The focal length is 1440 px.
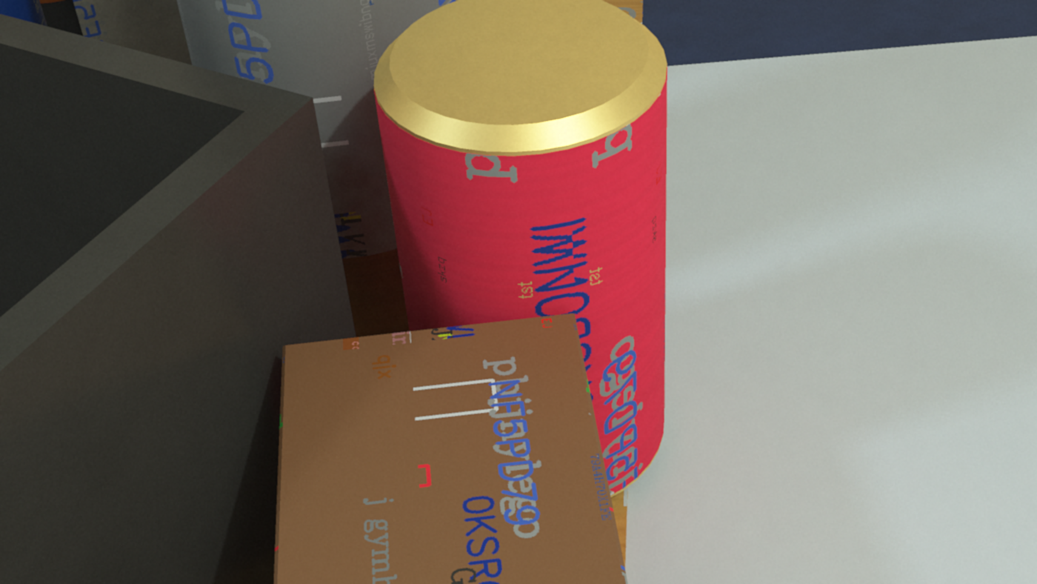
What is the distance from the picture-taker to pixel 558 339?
1.052 feet

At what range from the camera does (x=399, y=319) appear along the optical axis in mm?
419

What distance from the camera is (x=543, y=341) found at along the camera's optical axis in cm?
32.1

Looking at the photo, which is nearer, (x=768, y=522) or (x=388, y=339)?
(x=388, y=339)

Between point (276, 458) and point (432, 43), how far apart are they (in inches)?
4.14

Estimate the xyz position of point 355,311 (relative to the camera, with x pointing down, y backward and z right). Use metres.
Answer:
(0.006, -0.414, -0.047)

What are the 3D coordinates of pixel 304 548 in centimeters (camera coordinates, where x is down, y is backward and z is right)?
(5.0, -27.9, -4.1)

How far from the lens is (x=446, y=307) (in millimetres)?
336

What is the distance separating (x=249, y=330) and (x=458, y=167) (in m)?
0.06

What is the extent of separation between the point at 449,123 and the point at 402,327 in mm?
129

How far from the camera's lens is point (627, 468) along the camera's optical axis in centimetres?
37.3

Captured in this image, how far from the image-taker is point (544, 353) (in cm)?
31.7

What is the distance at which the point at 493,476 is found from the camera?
0.29 m

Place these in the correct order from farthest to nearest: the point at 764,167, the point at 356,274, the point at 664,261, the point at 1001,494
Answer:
the point at 764,167 → the point at 356,274 → the point at 1001,494 → the point at 664,261

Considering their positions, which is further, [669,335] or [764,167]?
[764,167]

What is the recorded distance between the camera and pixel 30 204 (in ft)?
1.25

